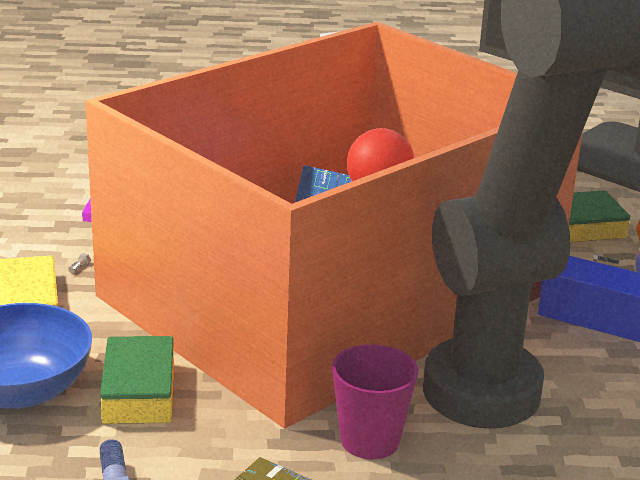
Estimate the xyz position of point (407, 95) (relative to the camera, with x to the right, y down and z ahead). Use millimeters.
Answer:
(101, -166, 1451)

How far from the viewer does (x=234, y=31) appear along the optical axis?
81.90 inches

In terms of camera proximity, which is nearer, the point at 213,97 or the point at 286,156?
the point at 213,97

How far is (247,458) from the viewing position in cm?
109.4

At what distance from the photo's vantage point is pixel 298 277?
106.7cm

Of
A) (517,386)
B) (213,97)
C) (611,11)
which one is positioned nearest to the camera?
(611,11)

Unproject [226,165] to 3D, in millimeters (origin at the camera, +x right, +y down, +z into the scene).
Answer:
(-102, -81, 1371)

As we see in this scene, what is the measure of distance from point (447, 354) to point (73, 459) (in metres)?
0.357

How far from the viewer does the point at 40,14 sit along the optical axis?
6.951 feet

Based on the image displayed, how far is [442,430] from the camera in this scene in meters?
1.140

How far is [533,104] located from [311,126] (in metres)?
0.501

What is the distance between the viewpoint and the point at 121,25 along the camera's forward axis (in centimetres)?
208.5

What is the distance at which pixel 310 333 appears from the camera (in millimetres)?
1107

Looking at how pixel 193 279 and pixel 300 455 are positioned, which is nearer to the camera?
pixel 300 455

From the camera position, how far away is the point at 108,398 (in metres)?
1.114

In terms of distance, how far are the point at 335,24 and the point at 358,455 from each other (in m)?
1.170

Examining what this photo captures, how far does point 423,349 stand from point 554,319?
164 millimetres
